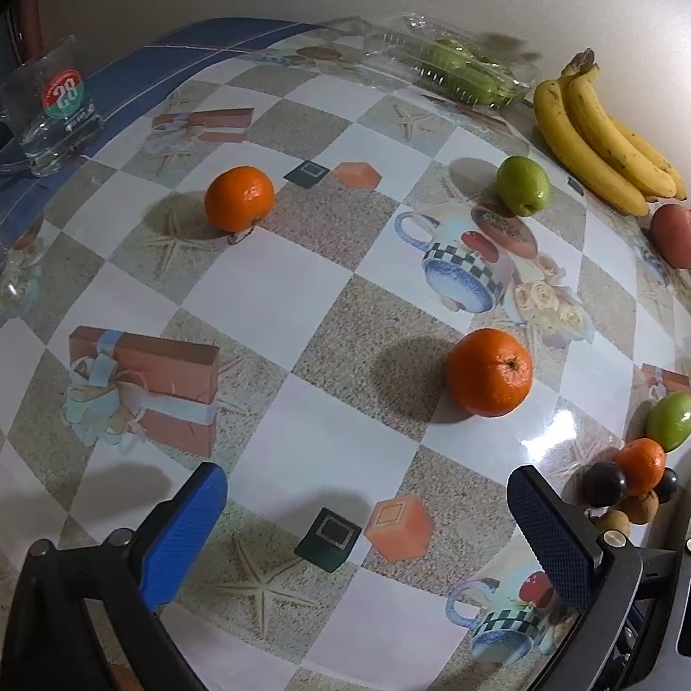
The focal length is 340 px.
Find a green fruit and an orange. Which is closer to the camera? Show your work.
Green fruit: pixel (521, 185), depth ≈ 18.1 cm
Orange: pixel (490, 372), depth ≈ 13.1 cm
Comparison: 13.1 < 18.1
Closer to the camera: orange
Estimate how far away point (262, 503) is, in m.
0.13
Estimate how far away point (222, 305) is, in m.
0.15
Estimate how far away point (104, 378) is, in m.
0.13
